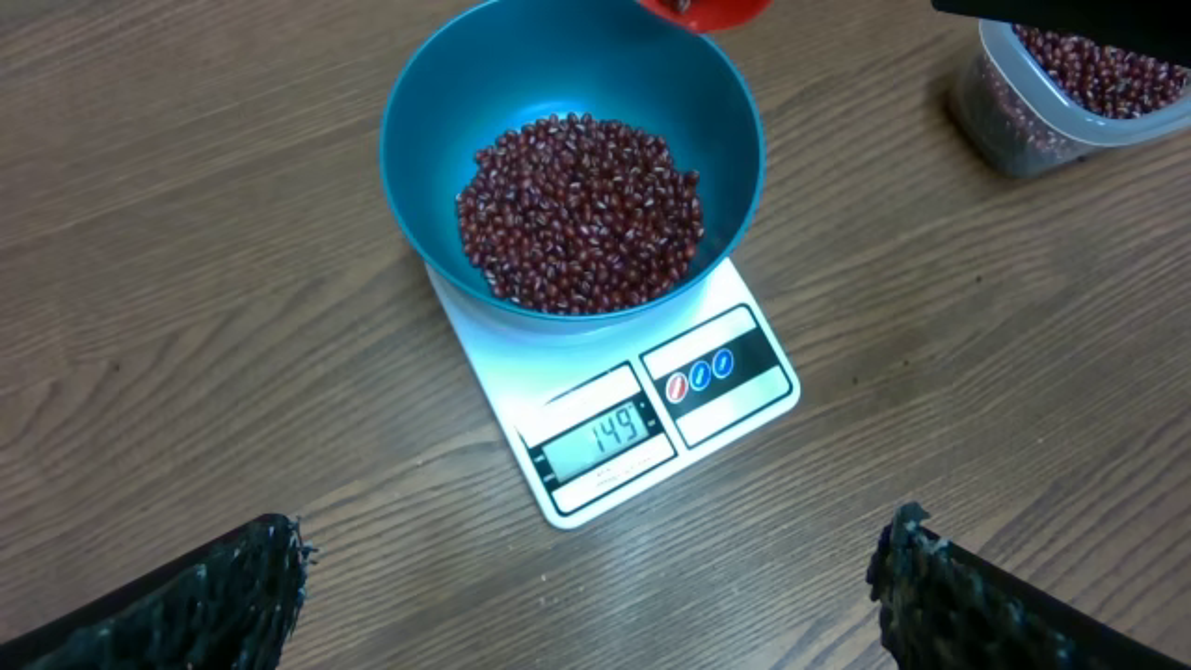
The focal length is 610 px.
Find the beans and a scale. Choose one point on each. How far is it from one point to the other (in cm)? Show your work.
Beans: pixel (581, 209), depth ≈ 30.2 cm
Scale: pixel (499, 360), depth ≈ 31.8 cm
Difference in the image plane ≈ 8.7 cm
Depth difference = 31.8 - 30.2 = 1.6 cm
Total distance = √(difference in the image plane² + depth difference²) = √(8.7² + 1.6²) = 8.8 cm
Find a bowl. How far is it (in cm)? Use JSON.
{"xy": [561, 77], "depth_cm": 32.8}
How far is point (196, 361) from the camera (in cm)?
33.4
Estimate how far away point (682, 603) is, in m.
0.31
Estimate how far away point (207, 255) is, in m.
0.35
